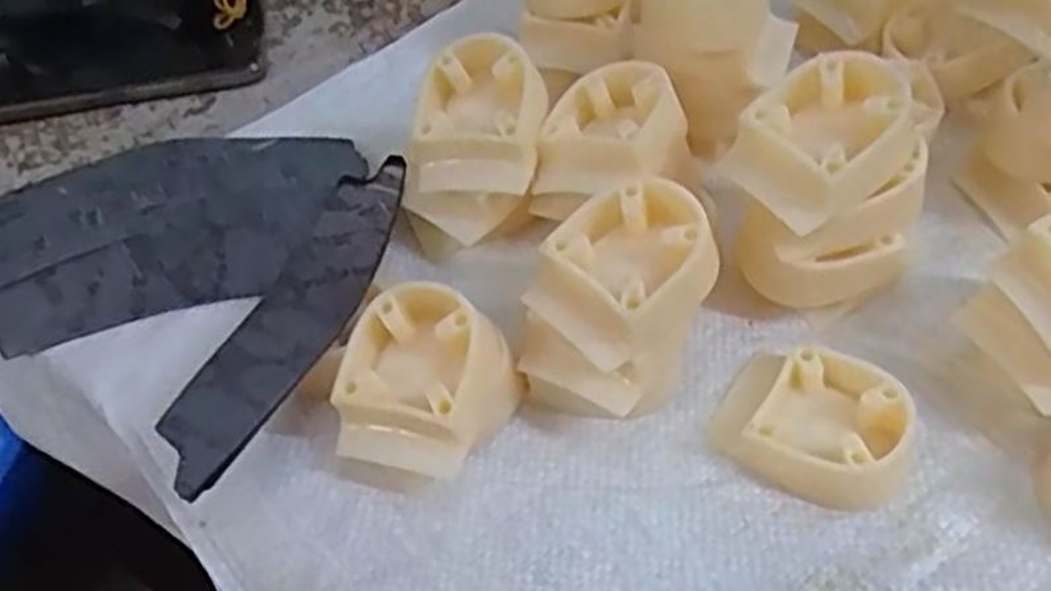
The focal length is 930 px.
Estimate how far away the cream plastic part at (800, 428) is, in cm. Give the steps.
Opposite edges: (732, 383), (909, 472)
True size ≈ 6.7 cm
Apparent size = √((909 − 732)² + (472 − 383)²) = 198 px
Depth = focal length × true size ÷ apparent size = 930 × 6.7 ÷ 198 = 31.5 cm
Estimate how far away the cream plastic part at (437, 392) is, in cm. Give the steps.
Opposite edges: (427, 281), (427, 476)
True size ≈ 6.7 cm
Apparent size = 476 − 281 = 195 px
Depth = focal length × true size ÷ apparent size = 930 × 6.7 ÷ 195 = 32.0 cm
